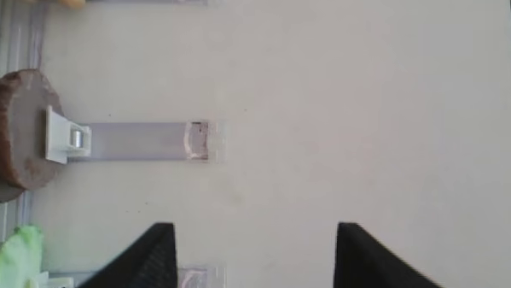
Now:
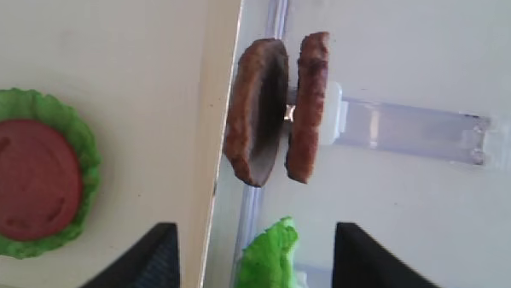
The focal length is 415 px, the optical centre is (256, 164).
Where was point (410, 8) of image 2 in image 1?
[135, 48]
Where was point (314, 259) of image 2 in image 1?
[80, 263]
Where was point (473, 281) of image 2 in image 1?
[217, 256]
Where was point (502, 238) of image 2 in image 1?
[235, 215]
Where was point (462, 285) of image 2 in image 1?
[209, 260]
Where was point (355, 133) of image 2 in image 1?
[103, 150]
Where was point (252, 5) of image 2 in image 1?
[6, 60]
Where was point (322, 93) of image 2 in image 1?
[0, 107]
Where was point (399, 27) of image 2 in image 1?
[128, 64]
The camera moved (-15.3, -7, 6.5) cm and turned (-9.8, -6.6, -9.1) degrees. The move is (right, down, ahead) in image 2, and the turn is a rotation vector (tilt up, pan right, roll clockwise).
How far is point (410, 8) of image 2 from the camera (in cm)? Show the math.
Match in image 1: (135, 48)
Lens distortion: small
Without the rotation = (135, 48) rotated by (9.8, 6.6, 9.1) degrees = (205, -44)
Disparity in x = 205 − 410 = -205 px
Pixels from centre = 205 − 256 = -51 px
Depth = (focal length × move right − pixels from centre × move ahead) / disparity = (415 × (-15.3) − (-51) × 6.5) / (-205) = (-6349.5 − (-331.5)) / (-205) = -6018 / (-205) = 29.4 cm
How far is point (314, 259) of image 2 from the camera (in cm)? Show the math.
Match in image 1: (80, 263)
Lens distortion: small
Without the rotation = (80, 263) rotated by (9.8, 6.6, 9.1) degrees = (130, 165)
Disparity in x = 130 − 314 = -184 px
Pixels from centre = 130 − 256 = -126 px
Depth = (focal length × move right − pixels from centre × move ahead) / disparity = (415 × (-15.3) − (-126) × 6.5) / (-184) = (-6349.5 − (-819)) / (-184) = -5530.5 / (-184) = 30.1 cm
